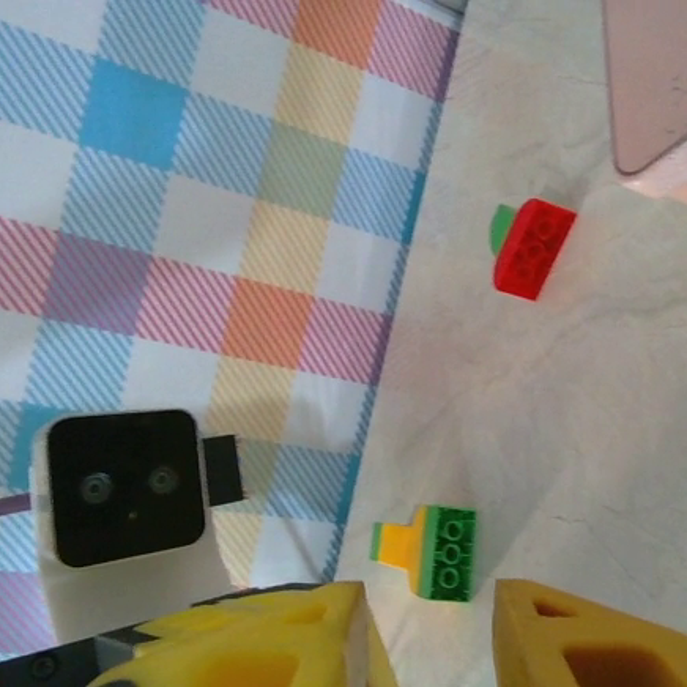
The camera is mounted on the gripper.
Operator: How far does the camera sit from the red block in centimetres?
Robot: I'd say 40.0 cm.
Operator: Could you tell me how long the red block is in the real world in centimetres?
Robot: That's around 6.2 cm.
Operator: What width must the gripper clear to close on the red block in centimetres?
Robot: Approximately 3.4 cm.
